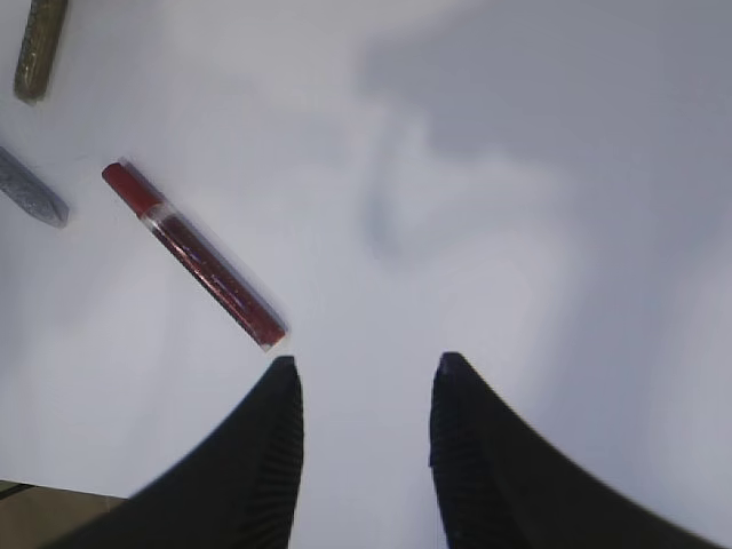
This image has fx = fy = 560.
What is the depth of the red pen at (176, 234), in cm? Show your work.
Real size ≈ 13.0 cm
Edges: (110, 165), (277, 341)
Apparent size = √((277 − 110)² + (341 − 165)²) = 243 px
Distance from the camera = focal length × real size ÷ apparent size = 560 × 13.0 ÷ 243 = 30.0 cm
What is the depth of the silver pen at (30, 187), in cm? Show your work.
Real size ≈ 1.9 cm
Edges: (17, 203), (38, 179)
Apparent size = √((38 − 17)² + (203 − 179)²) = 32 px
Distance from the camera = focal length × real size ÷ apparent size = 560 × 1.9 ÷ 32 = 33.2 cm
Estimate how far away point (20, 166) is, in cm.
33.3
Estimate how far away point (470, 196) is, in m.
0.261
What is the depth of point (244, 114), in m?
0.286
